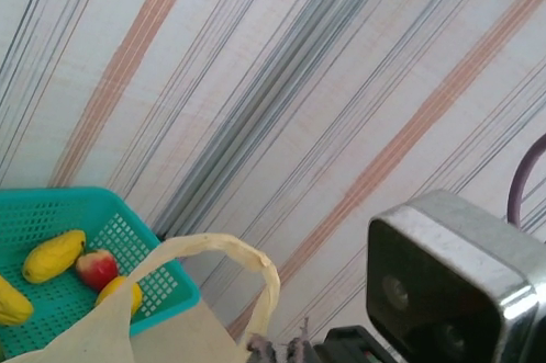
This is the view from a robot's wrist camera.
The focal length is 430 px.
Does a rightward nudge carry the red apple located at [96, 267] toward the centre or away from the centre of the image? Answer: toward the centre
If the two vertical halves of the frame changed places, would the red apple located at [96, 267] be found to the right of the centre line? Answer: yes
